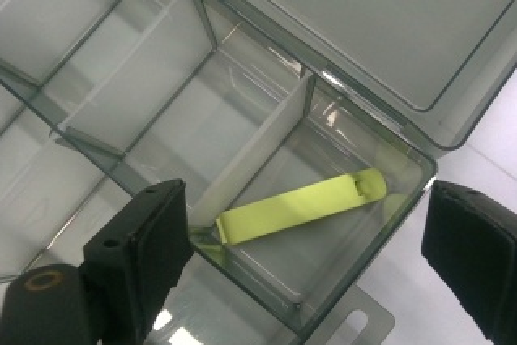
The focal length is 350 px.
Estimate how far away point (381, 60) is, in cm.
15.0
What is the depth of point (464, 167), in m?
0.145
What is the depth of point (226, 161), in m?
0.146
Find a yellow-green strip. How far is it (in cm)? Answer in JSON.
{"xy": [300, 208], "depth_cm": 13.1}
